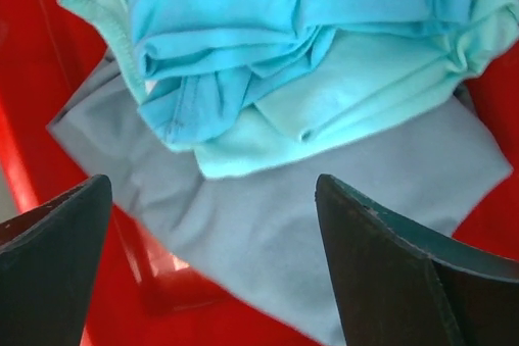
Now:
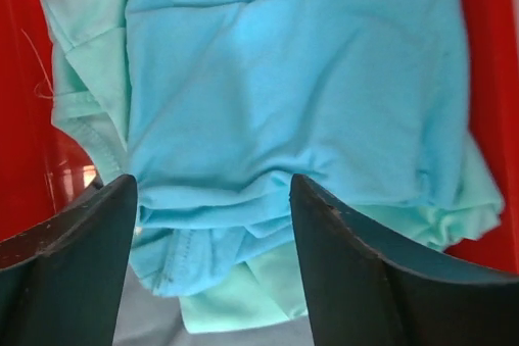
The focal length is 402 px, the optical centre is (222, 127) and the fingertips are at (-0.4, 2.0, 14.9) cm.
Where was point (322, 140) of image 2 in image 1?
out of view
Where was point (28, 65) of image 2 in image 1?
out of view
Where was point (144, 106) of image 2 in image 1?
out of view
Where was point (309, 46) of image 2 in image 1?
out of view
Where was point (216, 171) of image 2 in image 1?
[214, 14]
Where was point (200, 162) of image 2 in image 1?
[198, 7]
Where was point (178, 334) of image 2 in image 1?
[199, 190]
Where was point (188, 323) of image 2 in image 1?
[204, 166]
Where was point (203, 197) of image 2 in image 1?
[205, 40]
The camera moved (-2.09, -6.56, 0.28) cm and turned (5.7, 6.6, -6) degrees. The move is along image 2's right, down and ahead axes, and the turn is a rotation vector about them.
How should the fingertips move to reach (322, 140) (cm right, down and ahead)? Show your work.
In image 1: out of view, so can't triangulate
Depth by eye ≈ 21.4 cm
Right of the camera = (x − centre x) × depth / focal length = (322 − 222) × 21.4 / 402 = 5.3 cm
Down from the camera = (y − centre y) × depth / focal length = (140 − 127) × 21.4 / 402 = 0.7 cm
From the fingertips = (right, down, depth) − fingertips = (5.3, 0.7, 21.4) − (-0.4, 2.0, 14.9) = (5.7, -1.3, 6.5) cm
Between the fingers? no
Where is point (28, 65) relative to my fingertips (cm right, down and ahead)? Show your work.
In image 1: out of view, so can't triangulate
Depth by eye ≈ 24.9 cm
Right of the camera ≈ -12.2 cm
Down from the camera ≈ -3.9 cm
From the fingertips = (right, down, depth) − fingertips = (-12.2, -3.9, 24.9) − (-0.4, 2.0, 14.9) = (-11.8, -5.9, 10.0) cm
Between the fingers? no
